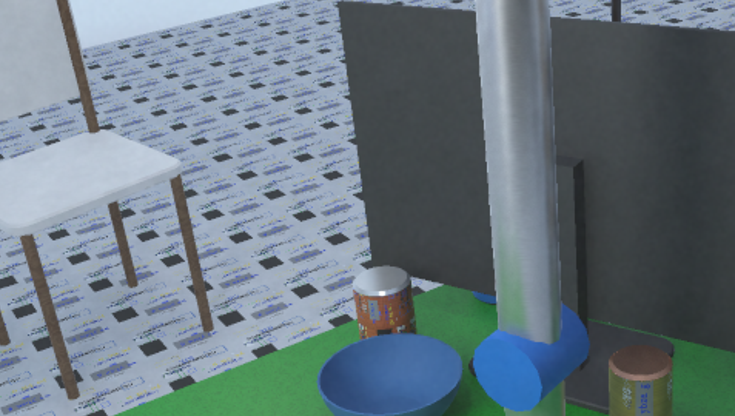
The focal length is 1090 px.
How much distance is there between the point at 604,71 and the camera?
1155mm

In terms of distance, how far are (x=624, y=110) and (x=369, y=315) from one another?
0.414 meters

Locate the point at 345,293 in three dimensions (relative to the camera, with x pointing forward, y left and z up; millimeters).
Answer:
(2893, 57, -227)

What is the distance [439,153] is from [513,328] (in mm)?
386

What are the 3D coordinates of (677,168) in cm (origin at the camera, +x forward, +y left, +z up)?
(114.9, -32.9, 4.2)

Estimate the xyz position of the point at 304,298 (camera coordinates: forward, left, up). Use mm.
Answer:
(2897, 167, -239)

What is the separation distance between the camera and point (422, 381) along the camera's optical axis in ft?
4.336

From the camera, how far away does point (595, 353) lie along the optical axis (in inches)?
52.72

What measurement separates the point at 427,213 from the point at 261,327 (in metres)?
1.472

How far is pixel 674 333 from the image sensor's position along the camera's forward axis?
123.5 cm

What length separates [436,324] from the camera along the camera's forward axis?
146.8cm

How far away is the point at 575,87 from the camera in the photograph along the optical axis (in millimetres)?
1183

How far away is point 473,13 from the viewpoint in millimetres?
1224

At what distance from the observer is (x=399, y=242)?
56.53 inches

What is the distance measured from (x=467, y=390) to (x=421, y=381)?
2.27 inches

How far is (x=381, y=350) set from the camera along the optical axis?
4.399ft
